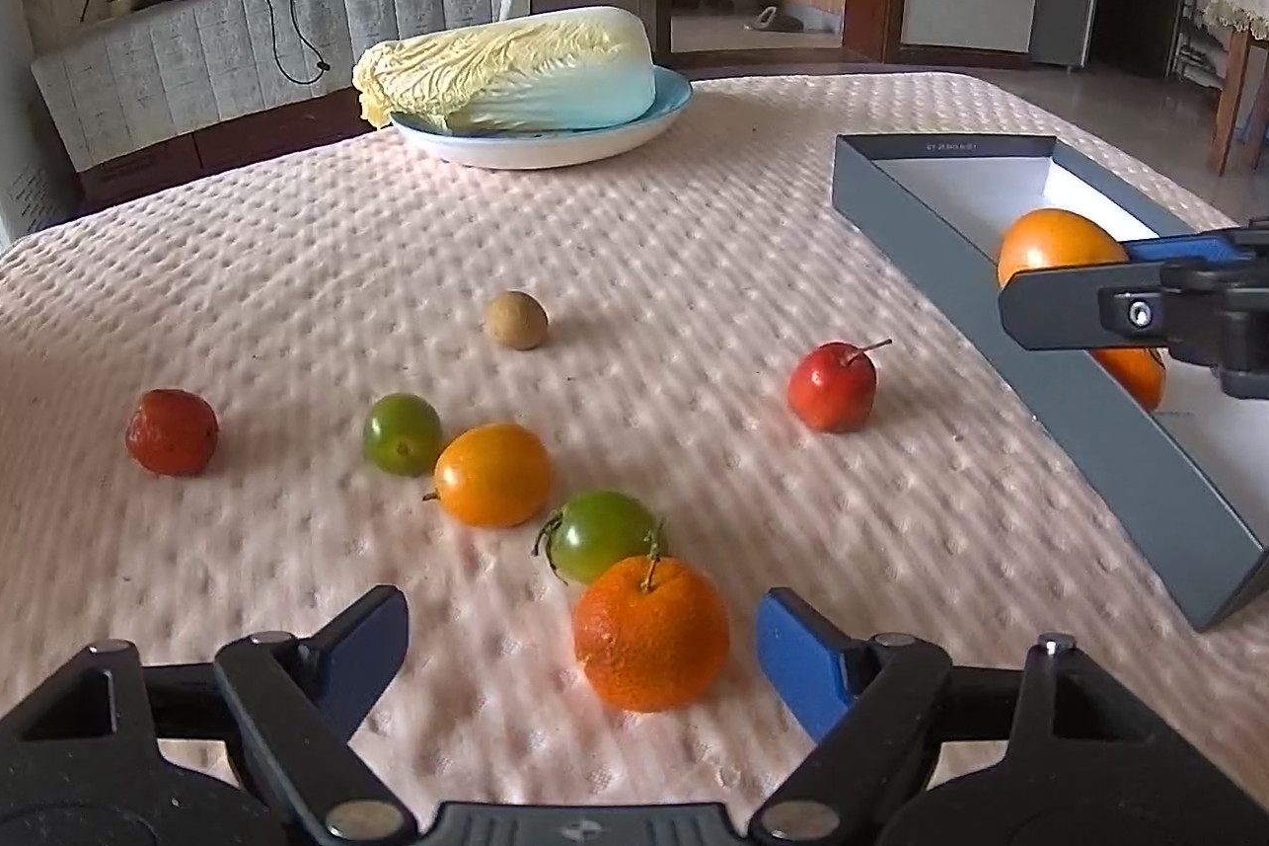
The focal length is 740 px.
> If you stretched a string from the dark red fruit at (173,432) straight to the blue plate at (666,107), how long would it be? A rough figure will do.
361 millimetres
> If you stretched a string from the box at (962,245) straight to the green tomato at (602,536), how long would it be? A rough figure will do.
197 millimetres
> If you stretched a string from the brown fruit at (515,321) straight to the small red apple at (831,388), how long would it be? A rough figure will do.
120 millimetres
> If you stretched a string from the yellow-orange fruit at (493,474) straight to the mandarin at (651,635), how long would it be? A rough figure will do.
71 millimetres
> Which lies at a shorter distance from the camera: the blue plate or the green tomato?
the green tomato
